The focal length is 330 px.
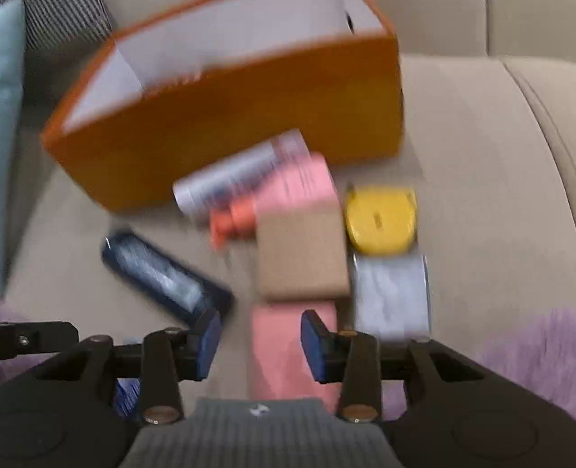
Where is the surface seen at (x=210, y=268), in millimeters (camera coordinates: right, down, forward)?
(-60, 27, 255)

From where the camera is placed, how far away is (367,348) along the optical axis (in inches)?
3.41

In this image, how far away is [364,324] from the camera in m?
0.172

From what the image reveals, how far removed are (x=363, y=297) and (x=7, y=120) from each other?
492 mm

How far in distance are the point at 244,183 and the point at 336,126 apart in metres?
0.075

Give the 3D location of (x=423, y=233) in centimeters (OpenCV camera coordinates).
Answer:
(9.6, -0.1, 22.7)

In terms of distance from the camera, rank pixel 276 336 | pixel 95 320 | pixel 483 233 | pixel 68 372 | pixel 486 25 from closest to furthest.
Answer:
pixel 68 372, pixel 276 336, pixel 483 233, pixel 95 320, pixel 486 25

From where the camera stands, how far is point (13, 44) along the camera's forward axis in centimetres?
29.2

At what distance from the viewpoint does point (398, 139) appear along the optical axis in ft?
0.778

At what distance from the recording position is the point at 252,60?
0.586 feet

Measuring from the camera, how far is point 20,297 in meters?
0.303

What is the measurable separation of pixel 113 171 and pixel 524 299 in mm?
323

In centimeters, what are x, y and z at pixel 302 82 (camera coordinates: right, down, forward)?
(1.0, -9.3, 19.3)

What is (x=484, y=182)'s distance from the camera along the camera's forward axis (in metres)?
0.232

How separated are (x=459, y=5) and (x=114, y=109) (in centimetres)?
40.2

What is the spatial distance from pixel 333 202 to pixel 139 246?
154mm

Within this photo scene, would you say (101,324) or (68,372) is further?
(101,324)

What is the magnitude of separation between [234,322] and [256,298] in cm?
2.2

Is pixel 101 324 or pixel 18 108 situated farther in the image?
pixel 18 108

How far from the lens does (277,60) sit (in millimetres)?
179

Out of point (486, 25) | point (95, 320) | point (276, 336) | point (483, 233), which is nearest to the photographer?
point (276, 336)

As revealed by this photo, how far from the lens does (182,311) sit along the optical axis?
0.220m
